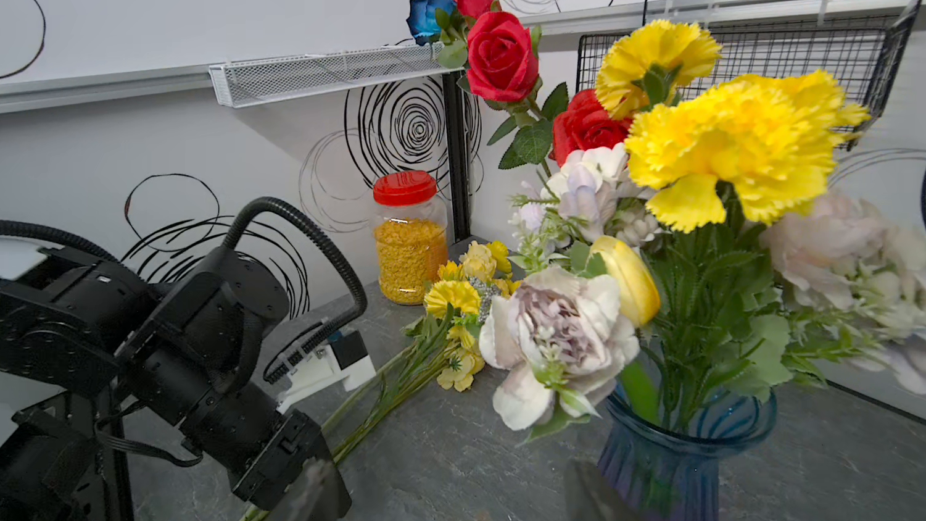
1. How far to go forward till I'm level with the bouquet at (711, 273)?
12.0 centimeters.
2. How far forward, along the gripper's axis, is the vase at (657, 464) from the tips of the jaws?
10.0 centimeters.
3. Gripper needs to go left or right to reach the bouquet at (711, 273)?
Right.
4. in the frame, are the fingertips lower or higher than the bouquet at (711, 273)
Lower.
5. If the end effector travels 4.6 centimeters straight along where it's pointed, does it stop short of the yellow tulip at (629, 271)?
Yes.
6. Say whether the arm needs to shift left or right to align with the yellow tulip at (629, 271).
Right.
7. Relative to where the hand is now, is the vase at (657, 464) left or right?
Right.
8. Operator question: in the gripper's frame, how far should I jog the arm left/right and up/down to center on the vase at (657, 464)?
11.9 centimeters to the right; 12.6 centimeters down.
